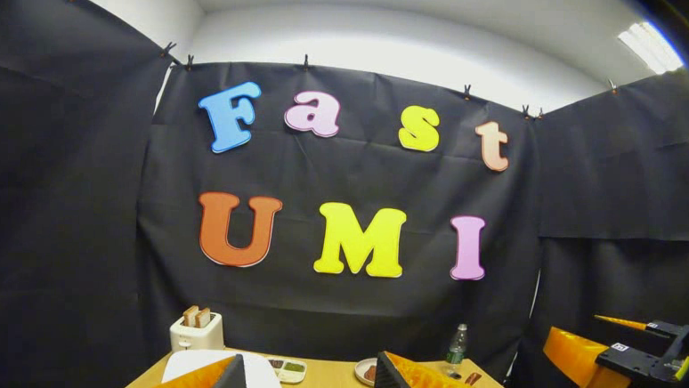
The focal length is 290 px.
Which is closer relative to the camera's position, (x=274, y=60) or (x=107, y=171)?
(x=107, y=171)

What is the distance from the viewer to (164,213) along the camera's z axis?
0.92 metres

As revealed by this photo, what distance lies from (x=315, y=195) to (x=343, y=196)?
0.10 meters

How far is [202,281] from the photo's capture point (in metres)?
0.91

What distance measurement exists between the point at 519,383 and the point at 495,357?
0.24m

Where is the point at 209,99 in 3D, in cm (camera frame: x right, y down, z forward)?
(-54.6, -47.4, 104.2)

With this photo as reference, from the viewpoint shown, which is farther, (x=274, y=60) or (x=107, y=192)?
(x=274, y=60)

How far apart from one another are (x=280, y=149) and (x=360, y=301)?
724 millimetres

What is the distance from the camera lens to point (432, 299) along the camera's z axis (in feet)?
3.32

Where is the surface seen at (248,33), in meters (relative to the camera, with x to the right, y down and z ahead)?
(-0.454, -0.965, 1.187)

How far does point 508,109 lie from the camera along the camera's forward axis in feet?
4.00

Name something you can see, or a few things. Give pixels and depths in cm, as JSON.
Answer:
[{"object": "white toaster", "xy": [196, 335], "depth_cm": 60.0}, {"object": "bottle", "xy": [456, 347], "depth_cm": 76.0}, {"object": "small divided dish", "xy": [290, 369], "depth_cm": 72.1}]

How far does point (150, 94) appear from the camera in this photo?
901mm

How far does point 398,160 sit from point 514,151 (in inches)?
22.75

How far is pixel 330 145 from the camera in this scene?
1107mm

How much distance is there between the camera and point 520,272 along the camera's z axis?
991mm

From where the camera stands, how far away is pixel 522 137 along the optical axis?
1152mm

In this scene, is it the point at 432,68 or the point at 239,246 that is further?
the point at 432,68
